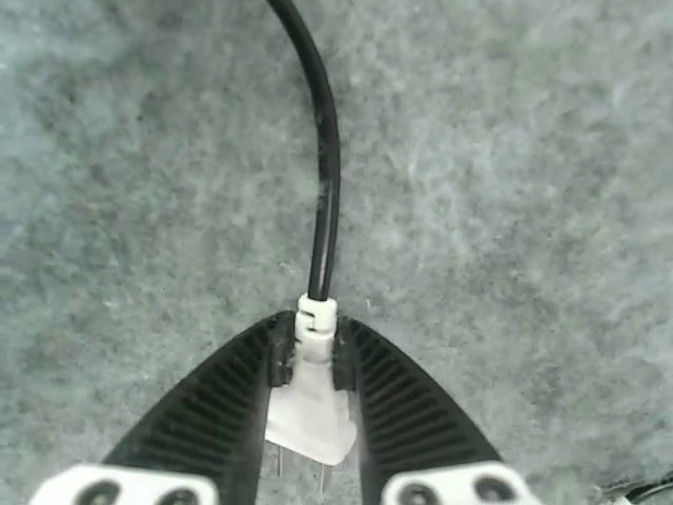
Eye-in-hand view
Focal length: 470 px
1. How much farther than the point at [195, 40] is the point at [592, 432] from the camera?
About 1.5 inches
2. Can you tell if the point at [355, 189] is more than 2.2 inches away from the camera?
Yes
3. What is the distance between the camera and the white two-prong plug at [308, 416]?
About 5.0 inches
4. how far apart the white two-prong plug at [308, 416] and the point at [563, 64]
About 4.0 inches
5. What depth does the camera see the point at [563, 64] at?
About 3.9 inches
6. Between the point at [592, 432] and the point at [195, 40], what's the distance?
About 5.6 inches
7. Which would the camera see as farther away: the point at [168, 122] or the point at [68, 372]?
The point at [68, 372]
